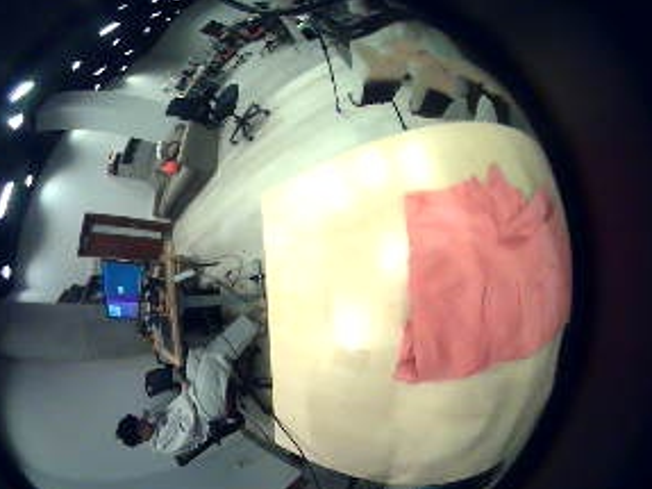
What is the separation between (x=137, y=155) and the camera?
6.685 ft

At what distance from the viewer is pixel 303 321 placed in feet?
1.126

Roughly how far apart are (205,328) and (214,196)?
1869 mm

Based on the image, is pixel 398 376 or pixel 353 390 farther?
pixel 353 390

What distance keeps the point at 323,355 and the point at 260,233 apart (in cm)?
144.0

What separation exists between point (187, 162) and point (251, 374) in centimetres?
285.0

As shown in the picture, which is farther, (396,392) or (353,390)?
(353,390)

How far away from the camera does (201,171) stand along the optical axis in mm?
2044

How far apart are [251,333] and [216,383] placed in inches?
16.92

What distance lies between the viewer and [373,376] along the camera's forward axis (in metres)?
0.259

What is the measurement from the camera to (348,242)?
33.7 centimetres

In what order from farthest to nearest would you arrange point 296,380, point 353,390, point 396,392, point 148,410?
point 148,410
point 296,380
point 353,390
point 396,392

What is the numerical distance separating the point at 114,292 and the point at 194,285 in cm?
128.2

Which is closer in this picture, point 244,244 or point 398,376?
point 398,376

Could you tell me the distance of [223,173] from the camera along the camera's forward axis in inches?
82.85

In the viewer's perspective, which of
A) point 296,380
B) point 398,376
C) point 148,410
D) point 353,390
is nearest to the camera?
point 398,376

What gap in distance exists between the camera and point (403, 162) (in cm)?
31.6

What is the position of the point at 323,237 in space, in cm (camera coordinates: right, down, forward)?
(-0.4, -1.4, 36.1)

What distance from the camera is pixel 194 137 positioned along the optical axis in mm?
1921

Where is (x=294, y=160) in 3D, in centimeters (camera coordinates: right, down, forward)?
(-24.7, -78.2, 151.7)

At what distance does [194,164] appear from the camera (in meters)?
1.889

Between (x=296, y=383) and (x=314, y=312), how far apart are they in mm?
185

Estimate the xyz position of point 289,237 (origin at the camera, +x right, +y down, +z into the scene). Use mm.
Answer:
(-84, -18, 400)
